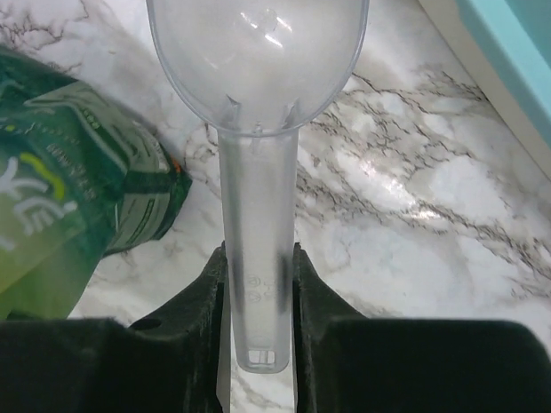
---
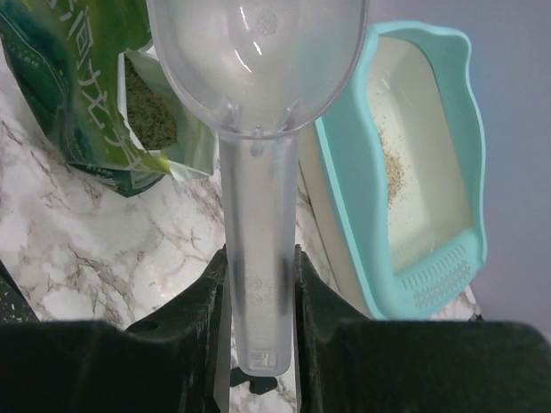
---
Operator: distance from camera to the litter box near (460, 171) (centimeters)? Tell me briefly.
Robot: Measured from the camera, the litter box near (460, 171) is 65.3 cm away.
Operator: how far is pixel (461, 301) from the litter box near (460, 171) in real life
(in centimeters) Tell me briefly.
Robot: The distance separating the litter box near (460, 171) and pixel (461, 301) is roughly 30.9 cm.
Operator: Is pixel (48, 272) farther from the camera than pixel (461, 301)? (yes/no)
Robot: No.
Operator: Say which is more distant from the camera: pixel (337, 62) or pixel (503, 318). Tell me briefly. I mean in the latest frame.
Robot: Measured from the camera, the farther of pixel (337, 62) and pixel (503, 318) is pixel (503, 318).
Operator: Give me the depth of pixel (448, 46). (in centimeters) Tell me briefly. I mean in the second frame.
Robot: Relative to the camera, pixel (448, 46) sits at a depth of 57.2 cm.
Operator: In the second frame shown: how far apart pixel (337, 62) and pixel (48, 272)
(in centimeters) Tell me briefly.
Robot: In the real scene, pixel (337, 62) and pixel (48, 272) are separated by 41.1 cm, point to point.
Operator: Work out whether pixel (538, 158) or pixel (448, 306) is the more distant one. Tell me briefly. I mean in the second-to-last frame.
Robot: Of pixel (538, 158) and pixel (448, 306), the one sitting further away is pixel (448, 306).
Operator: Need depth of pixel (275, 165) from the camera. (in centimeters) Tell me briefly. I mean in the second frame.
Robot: Seen from the camera, pixel (275, 165) lies at a depth of 10.6 cm.
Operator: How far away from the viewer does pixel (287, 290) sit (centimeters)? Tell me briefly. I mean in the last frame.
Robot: Looking through the camera, pixel (287, 290) is about 9.6 cm away.
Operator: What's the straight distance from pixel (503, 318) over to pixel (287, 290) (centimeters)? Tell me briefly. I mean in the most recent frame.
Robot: From pixel (503, 318) to pixel (287, 290) it is 87.7 cm.
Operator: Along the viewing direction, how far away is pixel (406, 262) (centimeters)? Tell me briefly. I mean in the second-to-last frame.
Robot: The camera is separated from pixel (406, 262) by 28.7 cm.
